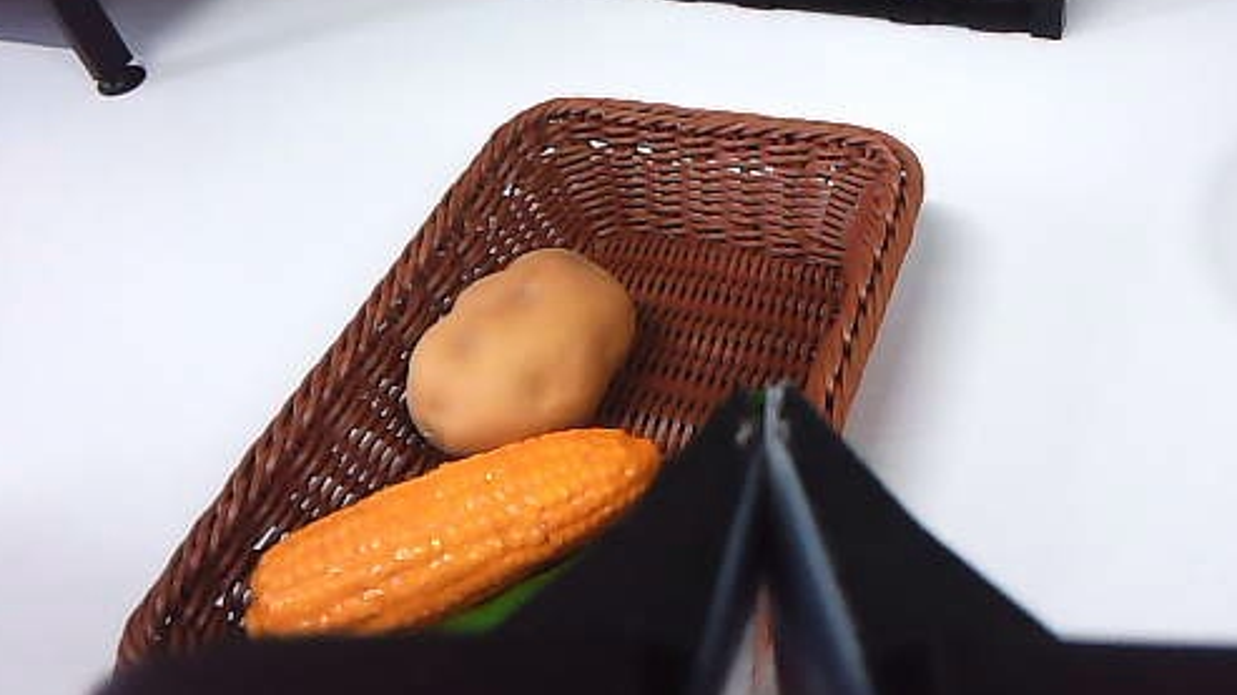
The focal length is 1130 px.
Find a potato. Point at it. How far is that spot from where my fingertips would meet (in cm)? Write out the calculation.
Where the fingertips would meet: pixel (764, 417), depth ~ 13.4 cm
Potato: pixel (520, 365), depth ~ 38.9 cm
Forward = object depth - fingertip depth = 38.9 - 13.4 = 25.5 cm
Right of the fingertips ~ -8.4 cm
Down from the fingertips ~ 3.1 cm
Total distance = sqrt(forward**2 + right**2 + down**2) = sqrt(25.5**2 + (-8.4)**2 + 3.1**2) = 27.0 cm
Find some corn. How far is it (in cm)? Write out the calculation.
Position in the image: (452, 535)
Edges: (424, 475), (478, 601)
Apparent size = sqrt((478 - 424)**2 + (601 - 475)**2) = 137 px
Actual size ~ 4.4 cm
Distance = focal length * actual size / apparent size = 1130 * 4.4 / 137 = 36.3 cm
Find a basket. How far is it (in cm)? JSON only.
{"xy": [753, 234], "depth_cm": 48.7}
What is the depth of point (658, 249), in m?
0.50
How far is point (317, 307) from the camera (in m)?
0.52
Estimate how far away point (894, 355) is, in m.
0.46
